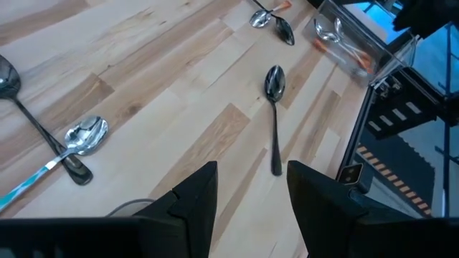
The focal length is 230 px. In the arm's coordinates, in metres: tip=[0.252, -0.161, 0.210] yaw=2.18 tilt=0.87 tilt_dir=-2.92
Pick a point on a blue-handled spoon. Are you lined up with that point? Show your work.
Blue-handled spoon: pixel (72, 143)
Spot straight below the gripper: (169, 215)
Offset right in the image ≈ -0.122 m
Offset up in the image ≈ 0.074 m
Image right, in the arm's axes = (cos(yaw), sin(yaw)) = (cos(2.18), sin(2.18)) = (-0.572, 0.820)
Image up, in the arm's axes = (-sin(yaw), cos(yaw)) = (-0.820, -0.572)
Move = offset right * image right + offset up * image up = -0.122 * (-0.572, 0.820) + 0.074 * (-0.820, -0.572) = (0.009, -0.142) m
Goal = tip + move = (0.252, -0.161) + (0.009, -0.142) = (0.261, -0.303) m
Length of the move = sqrt(0.009^2 + (-0.142)^2) = 0.142 m
Lined up (within 0.02 m)? 0.142 >= 0.02, so no
